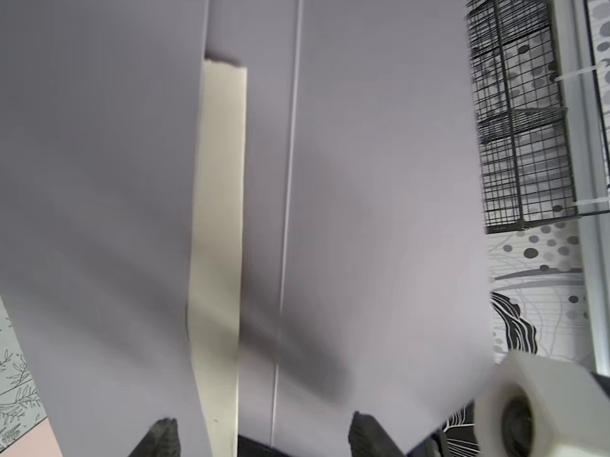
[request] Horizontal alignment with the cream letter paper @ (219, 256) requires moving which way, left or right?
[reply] left
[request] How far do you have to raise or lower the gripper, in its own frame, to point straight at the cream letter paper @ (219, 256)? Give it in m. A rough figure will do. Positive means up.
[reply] 0.04
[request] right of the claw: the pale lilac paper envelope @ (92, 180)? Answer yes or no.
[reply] No.
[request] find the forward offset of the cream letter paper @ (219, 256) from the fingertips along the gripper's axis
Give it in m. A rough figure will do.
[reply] 0.02
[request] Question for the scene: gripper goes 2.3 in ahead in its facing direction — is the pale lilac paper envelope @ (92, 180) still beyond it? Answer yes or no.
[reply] No.
